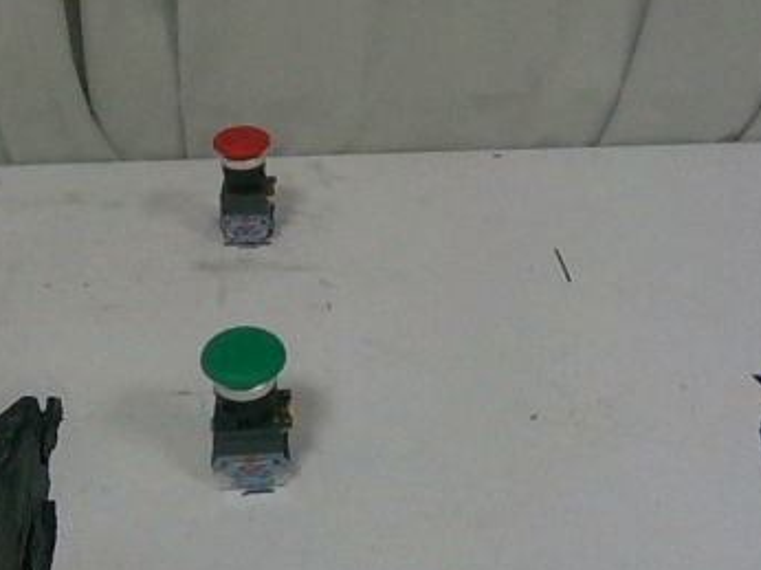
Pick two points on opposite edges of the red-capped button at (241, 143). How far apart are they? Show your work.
Actual span ≈ 3.6 cm
Edge pixels: (214, 143), (269, 143)
Span in the image = 269 − 214 = 55 px
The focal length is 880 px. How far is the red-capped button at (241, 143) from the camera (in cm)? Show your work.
Distance = focal length × actual span / span in the image = 880 × 3.6 / 55 = 57.6 cm
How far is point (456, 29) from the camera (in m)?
0.64
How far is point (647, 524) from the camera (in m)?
0.40
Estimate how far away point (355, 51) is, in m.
0.65
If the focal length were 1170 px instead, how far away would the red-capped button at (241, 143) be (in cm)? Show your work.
Distance = focal length × actual span / span in the image = 1170 × 3.6 / 55 = 76.6 cm
